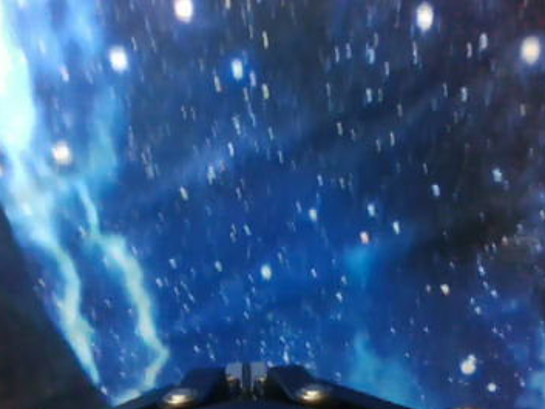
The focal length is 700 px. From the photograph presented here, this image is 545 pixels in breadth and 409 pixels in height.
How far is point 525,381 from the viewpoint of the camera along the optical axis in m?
0.374

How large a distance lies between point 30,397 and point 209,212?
135 millimetres

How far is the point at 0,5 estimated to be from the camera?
0.313 meters

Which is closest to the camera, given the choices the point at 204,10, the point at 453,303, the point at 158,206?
the point at 204,10

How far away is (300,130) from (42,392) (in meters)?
0.189

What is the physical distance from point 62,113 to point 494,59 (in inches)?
8.11

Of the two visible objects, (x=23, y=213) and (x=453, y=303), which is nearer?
(x=23, y=213)

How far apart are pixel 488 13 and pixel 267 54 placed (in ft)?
0.343

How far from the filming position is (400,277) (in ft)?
1.173

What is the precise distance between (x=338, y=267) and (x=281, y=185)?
52 mm

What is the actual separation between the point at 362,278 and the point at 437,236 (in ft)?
0.142

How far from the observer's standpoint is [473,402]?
378 millimetres

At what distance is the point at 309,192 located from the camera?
34.3 centimetres

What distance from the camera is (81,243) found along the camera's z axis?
13.50 inches

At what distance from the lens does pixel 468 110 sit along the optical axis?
1.105 ft

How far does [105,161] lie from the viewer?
0.334 meters

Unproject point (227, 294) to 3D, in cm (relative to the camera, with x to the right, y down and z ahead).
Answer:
(-2.3, 4.5, 35.5)

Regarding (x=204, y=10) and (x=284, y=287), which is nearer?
(x=204, y=10)

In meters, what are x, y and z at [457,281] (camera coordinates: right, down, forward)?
(0.094, 0.039, 0.359)

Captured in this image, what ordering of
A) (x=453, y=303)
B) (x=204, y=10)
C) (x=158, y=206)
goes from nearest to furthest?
1. (x=204, y=10)
2. (x=158, y=206)
3. (x=453, y=303)

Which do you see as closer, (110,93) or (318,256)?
(110,93)

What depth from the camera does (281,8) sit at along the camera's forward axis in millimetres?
320

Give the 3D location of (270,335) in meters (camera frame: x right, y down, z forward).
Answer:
(-0.001, 0.068, 0.362)
